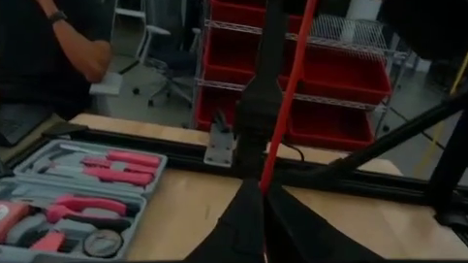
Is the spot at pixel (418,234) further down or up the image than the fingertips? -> down
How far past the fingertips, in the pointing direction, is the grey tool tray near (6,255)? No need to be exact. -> 6 in
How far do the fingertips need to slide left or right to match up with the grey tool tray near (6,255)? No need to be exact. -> 10 in left
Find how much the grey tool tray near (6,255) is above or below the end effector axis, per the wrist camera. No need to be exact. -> 6 in down
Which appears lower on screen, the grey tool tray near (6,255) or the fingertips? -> the grey tool tray near (6,255)
